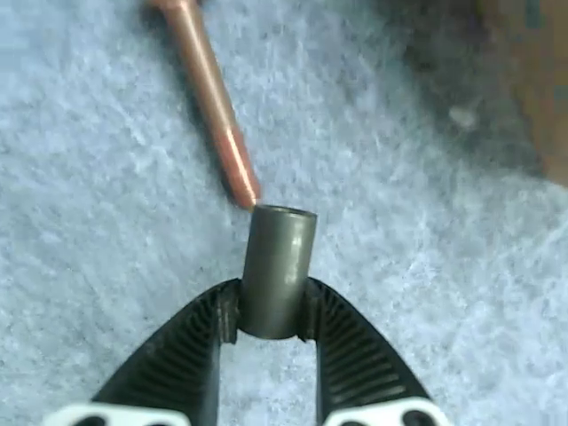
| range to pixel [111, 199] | 13.5 cm |
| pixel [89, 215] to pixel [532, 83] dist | 14.5 cm |
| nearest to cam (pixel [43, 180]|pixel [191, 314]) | Pixel [191, 314] |
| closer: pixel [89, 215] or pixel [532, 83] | Pixel [532, 83] |
